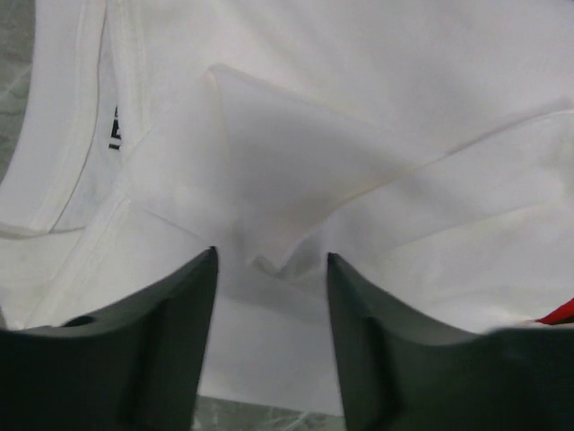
What side-to-side motion aligns the claw with the dark label at pixel <115, 128>? Reply in plain English. The lateral shift required before the jaws line up with the dark label at pixel <115, 128> is 7.5 centimeters left.
How much does the wrist need to advance for the fingertips to be even with the dark label at pixel <115, 128>? Reply in plain English. In the gripper's forward direction, the gap from the tips to the dark label at pixel <115, 128> measures 5.5 centimeters.
